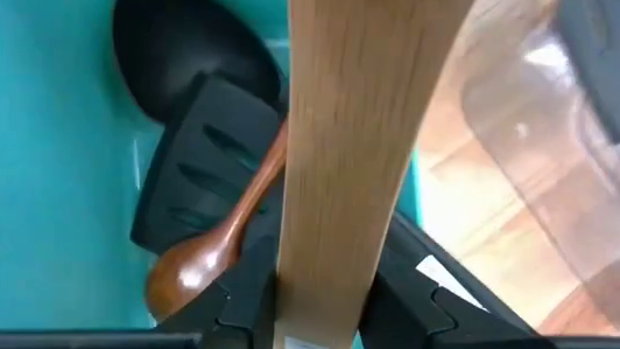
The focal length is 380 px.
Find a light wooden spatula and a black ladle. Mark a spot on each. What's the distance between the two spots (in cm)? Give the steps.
Light wooden spatula: pixel (353, 133), depth: about 6.2 cm
Black ladle: pixel (191, 57), depth: about 21.3 cm
Difference across the image: about 9.2 cm
Depth difference = 21.3 - 6.2 = 15.1 cm
Distance = sqrt(difference across the image^2 + depth difference^2) = sqrt(9.2^2 + 15.1^2) = 17.7 cm
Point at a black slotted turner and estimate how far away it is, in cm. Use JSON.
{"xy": [202, 173], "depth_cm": 22.5}
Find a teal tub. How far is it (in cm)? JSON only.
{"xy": [44, 203], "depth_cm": 16.5}
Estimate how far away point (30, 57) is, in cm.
15.7
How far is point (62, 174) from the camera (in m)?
0.176
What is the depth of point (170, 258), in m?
0.229
